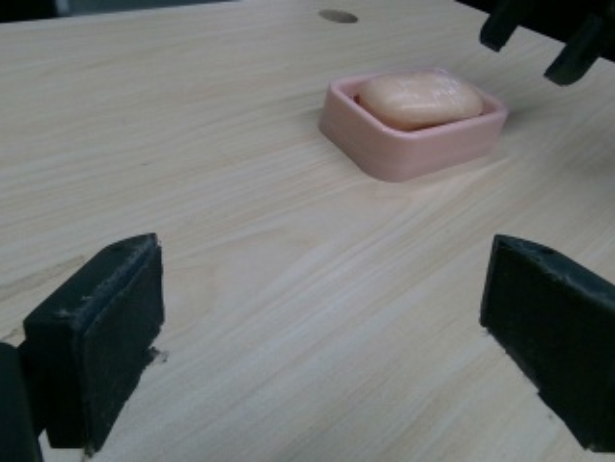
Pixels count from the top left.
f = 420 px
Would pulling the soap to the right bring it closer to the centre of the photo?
No

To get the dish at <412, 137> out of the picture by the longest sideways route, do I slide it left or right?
Left

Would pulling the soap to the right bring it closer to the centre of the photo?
No

